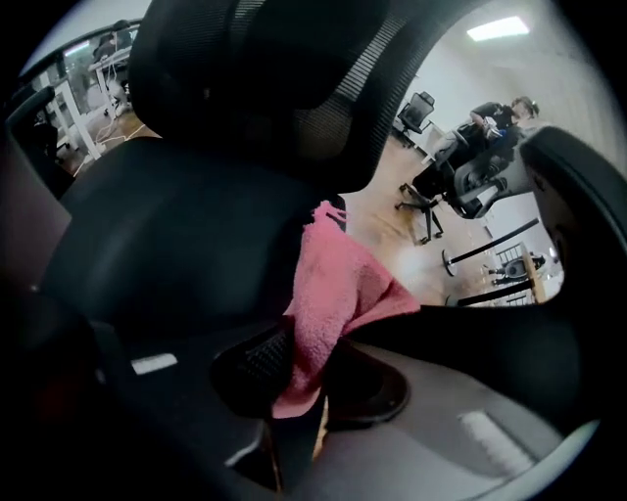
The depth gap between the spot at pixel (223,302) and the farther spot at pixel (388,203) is 105.6 centimetres.
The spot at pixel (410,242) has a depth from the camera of 107.9 centimetres.
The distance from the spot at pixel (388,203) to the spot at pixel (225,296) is 134.5 centimetres.
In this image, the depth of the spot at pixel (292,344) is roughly 8.8 centimetres.
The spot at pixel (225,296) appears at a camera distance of 11.4 centimetres.
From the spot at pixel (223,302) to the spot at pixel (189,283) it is 3.8 centimetres.
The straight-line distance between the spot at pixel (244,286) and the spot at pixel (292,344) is 6.7 centimetres.
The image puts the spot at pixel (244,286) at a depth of 12.3 centimetres.
